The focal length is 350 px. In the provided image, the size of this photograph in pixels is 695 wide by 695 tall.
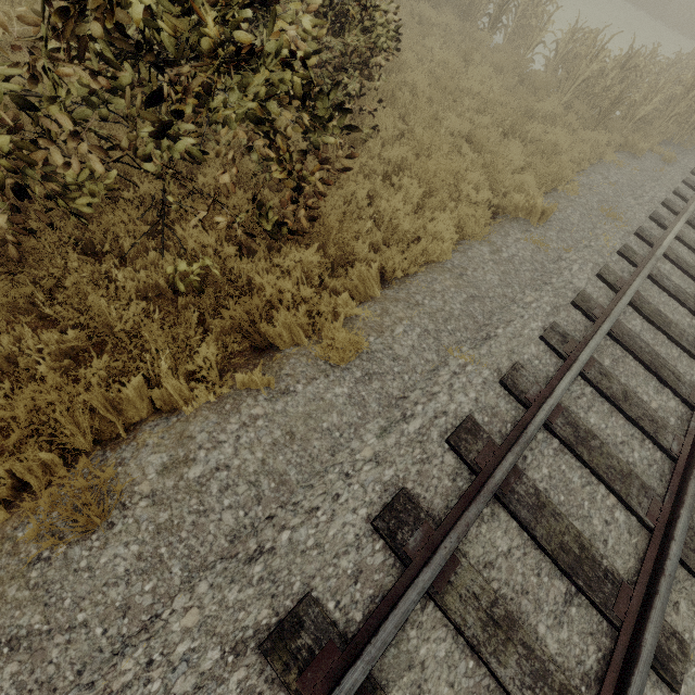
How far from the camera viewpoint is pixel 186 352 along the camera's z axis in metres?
3.43

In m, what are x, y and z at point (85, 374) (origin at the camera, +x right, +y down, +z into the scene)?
(-2.43, 0.25, 3.22)

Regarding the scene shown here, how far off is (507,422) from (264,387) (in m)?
2.47

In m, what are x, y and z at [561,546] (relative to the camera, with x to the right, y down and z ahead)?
(1.85, 1.72, 2.99)

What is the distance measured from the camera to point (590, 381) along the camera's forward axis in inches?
162

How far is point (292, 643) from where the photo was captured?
2.19 metres

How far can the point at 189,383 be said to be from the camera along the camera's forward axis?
335cm

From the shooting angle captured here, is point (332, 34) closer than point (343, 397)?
No

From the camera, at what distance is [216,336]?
3.75 m

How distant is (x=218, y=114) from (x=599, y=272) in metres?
5.61

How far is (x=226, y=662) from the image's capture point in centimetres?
210

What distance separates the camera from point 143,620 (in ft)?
7.24

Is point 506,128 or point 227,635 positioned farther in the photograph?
point 506,128

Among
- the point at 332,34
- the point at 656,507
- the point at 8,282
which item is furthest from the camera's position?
the point at 332,34

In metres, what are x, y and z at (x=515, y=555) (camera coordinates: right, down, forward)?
(1.40, 1.74, 2.90)

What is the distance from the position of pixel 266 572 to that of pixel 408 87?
9.48 meters

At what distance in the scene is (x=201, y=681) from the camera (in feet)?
6.67

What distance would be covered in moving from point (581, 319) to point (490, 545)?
3398 millimetres

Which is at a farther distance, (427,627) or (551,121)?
(551,121)

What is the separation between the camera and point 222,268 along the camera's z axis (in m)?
3.93

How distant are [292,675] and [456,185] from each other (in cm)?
706

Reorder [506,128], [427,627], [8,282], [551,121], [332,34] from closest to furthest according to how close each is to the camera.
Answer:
1. [427,627]
2. [8,282]
3. [332,34]
4. [506,128]
5. [551,121]

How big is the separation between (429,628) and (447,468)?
3.82 ft
